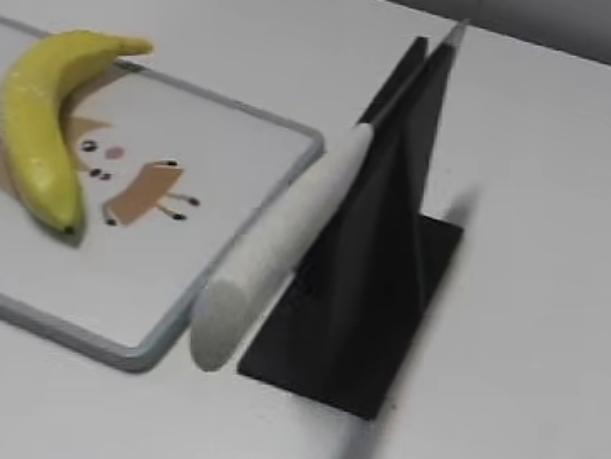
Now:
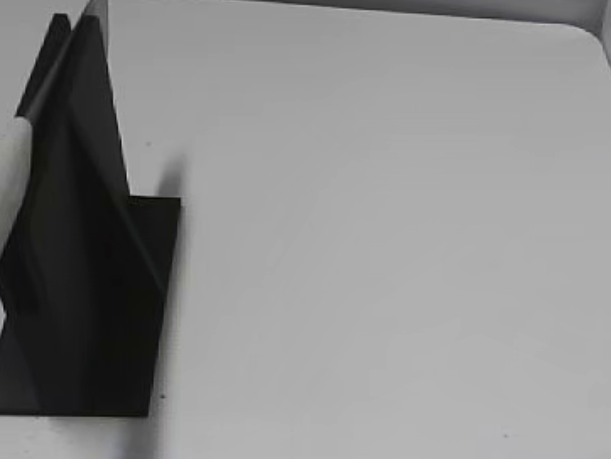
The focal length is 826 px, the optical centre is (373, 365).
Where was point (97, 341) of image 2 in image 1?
[353, 338]
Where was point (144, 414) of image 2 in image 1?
[371, 417]
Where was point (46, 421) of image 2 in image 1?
[288, 396]
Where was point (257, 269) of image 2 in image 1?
[516, 315]
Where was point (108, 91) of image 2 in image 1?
[436, 117]
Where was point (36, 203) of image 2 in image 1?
[352, 202]
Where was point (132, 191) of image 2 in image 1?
[422, 210]
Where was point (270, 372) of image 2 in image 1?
[501, 417]
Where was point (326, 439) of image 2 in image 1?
out of view
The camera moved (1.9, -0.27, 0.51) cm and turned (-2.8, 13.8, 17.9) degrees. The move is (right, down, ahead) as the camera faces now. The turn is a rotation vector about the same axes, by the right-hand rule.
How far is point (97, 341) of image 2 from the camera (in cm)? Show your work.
Same point in image 1: (353, 338)
Lens distortion: small
Corrected for the turn = (353, 338) rotated by (2.8, -13.8, -17.9) degrees = (138, 336)
Disparity in x = 138 - 97 = 41 px
Pixels from centre = 138 - 373 = -235 px
Depth = (focal length · move right - pixels from centre · move ahead) / disparity = (826 · 1.9 - (-235) · 0.51) / 41 = (1569.4 - (-119.85)) / 41 = 1689.25 / 41 = 41.2 cm
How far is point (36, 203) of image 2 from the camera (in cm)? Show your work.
Same point in image 1: (352, 202)
Lens distortion: small
Corrected for the turn = (352, 202) rotated by (2.8, -13.8, -17.9) degrees = (90, 199)
Disparity in x = 90 - 36 = 54 px
Pixels from centre = 90 - 373 = -283 px
Depth = (focal length · move right - pixels from centre · move ahead) / disparity = (826 · 1.9 - (-283) · 0.51) / 54 = (1569.4 - (-144.33)) / 54 = 1713.73 / 54 = 31.7 cm
